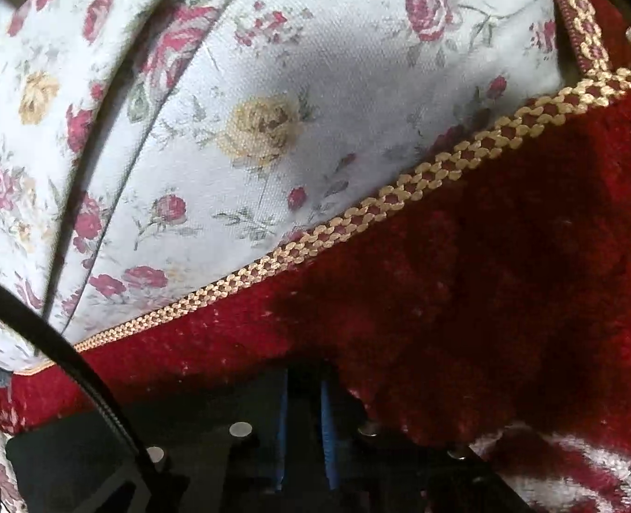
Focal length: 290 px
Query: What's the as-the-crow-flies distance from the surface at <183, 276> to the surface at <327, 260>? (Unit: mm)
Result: 75 mm
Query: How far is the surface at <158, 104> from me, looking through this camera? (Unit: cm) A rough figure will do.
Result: 7 cm
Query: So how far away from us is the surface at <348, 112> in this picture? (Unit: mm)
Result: 81 mm
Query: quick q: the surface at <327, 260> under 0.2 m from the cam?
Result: yes
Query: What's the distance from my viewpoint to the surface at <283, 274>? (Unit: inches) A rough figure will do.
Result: 5 in
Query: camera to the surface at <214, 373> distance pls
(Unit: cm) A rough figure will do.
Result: 14 cm
